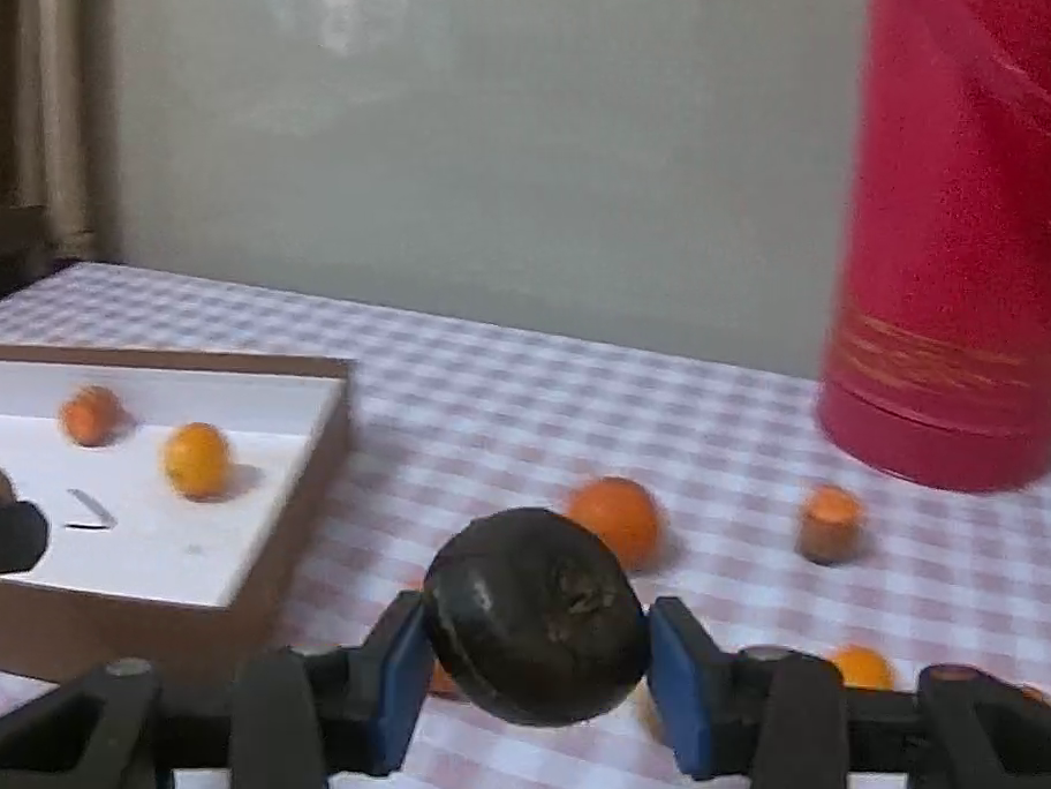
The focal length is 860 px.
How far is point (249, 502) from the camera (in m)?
0.39
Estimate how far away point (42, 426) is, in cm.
44.1
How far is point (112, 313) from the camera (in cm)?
63.1
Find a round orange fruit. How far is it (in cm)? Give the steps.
Pixel: (617, 511)
Edges: (586, 483), (659, 550)
Apparent span = sqrt((659 - 586)^2 + (550 - 483)^2) = 99 px
Physical span ≈ 4.1 cm
Depth = focal length * physical span / apparent span = 860 * 4.1 / 99 = 35.6 cm
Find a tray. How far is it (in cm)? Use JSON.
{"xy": [46, 615], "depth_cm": 25.2}
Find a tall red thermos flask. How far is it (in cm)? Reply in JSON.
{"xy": [1013, 79], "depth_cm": 29.7}
